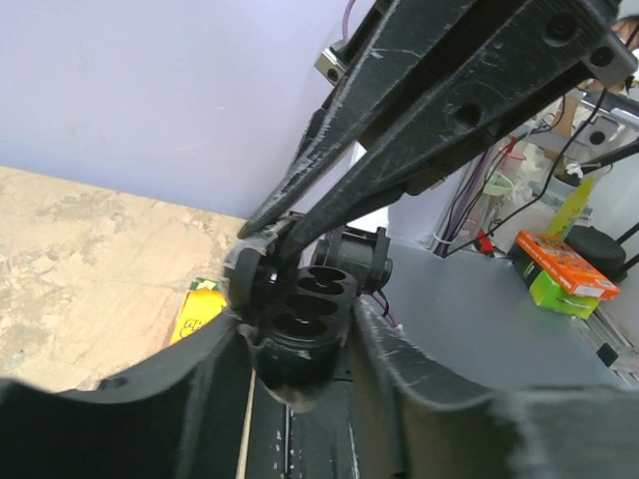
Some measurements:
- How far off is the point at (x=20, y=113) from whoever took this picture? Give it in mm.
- Approx. 663 mm.
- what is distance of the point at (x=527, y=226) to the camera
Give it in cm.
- Approx. 85.9 cm.
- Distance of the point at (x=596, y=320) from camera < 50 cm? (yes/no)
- No.
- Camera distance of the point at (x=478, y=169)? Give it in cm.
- Approx. 72.4 cm.
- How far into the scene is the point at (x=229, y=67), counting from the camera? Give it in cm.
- Approx. 64.2 cm.
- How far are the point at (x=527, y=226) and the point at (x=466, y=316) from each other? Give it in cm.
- Approx. 34.0 cm.
